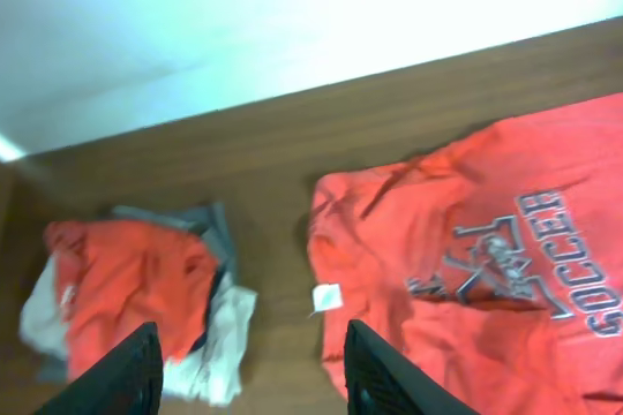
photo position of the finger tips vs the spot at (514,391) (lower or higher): Higher.
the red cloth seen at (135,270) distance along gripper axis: 13.3 inches.
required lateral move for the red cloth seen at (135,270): Left.
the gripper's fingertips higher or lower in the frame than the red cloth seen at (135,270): Lower.
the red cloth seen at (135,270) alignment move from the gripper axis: 6.3 inches to the left / 8.7 inches down.
